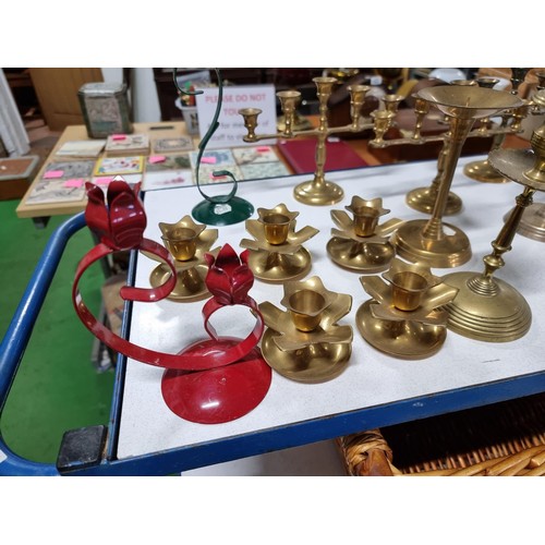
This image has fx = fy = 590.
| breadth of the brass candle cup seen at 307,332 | 0.078m. |
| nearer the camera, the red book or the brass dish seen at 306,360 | The brass dish. |
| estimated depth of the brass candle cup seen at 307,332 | 0.524m. |
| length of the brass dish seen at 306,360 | 0.075m. |
